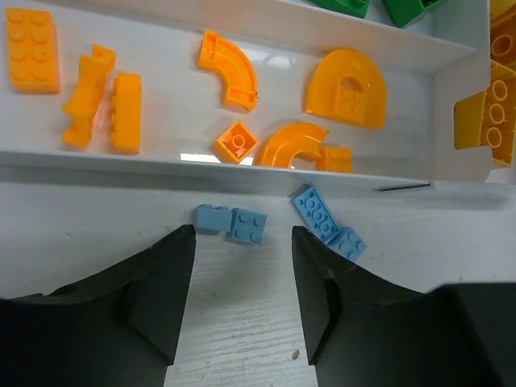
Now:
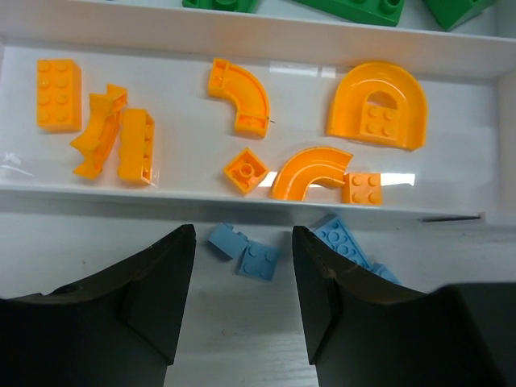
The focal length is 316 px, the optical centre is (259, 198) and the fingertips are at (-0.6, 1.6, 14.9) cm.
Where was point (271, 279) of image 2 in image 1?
[260, 242]
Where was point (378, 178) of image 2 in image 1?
[349, 153]
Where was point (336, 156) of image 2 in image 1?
[314, 132]
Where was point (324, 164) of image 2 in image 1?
[305, 138]
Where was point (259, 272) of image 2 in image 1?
[249, 236]
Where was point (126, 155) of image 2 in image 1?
[122, 121]
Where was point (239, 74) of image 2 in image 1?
[228, 49]
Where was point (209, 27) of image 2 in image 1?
out of view
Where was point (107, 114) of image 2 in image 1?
[100, 78]
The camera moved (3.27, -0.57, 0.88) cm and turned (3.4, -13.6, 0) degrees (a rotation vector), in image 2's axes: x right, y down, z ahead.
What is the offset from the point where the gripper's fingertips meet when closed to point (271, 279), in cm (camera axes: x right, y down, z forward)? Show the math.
In image 1: (260, 242)
Lens distortion: small
Corrected for the turn = (260, 242) rotated by (-3.4, 13.6, 0) degrees = (337, 263)
Disparity in x = 337 - 271 = 66 px
Pixels from centre = 337 - 259 = 78 px
Depth = (focal length × move right - pixels from centre × move ahead) / disparity = (316 × 3.27 - 78 × 0.88) / 66 = (1033.32 - 68.64) / 66 = 964.68 / 66 = 14.6 cm
Right of the camera = (x - centre x) × depth / focal length = (271 - 259) × 14.6 / 316 = 0.6 cm
Down from the camera = (y - centre y) × depth / focal length = (279 - 198) × 14.6 / 316 = 3.7 cm
Offset = (right, down, depth) - fingertips = (0.6, 3.7, 14.6) - (-0.6, 1.6, 14.9) = (1.2, 2.1, -0.3) cm
Between the fingers? maybe
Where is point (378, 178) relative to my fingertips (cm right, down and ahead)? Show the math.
In image 1: (349, 153)
Lens distortion: small
Corrected for the turn = (349, 153) rotated by (-3.4, 13.6, 0) degrees = (437, 168)
Disparity in x = 437 - 378 = 59 px
Pixels from centre = 437 - 259 = 178 px
Depth = (focal length × move right - pixels from centre × move ahead) / disparity = (316 × 3.27 - 178 × 0.88) / 59 = (1033.32 - 156.64) / 59 = 876.68 / 59 = 14.9 cm
Right of the camera = (x - centre x) × depth / focal length = (378 - 259) × 14.9 / 316 = 5.6 cm
Down from the camera = (y - centre y) × depth / focal length = (178 - 198) × 14.9 / 316 = -0.9 cm
Offset = (right, down, depth) - fingertips = (5.6, -0.9, 14.9) - (-0.6, 1.6, 14.9) = (6.2, -2.5, 0.0) cm
Between the fingers? no
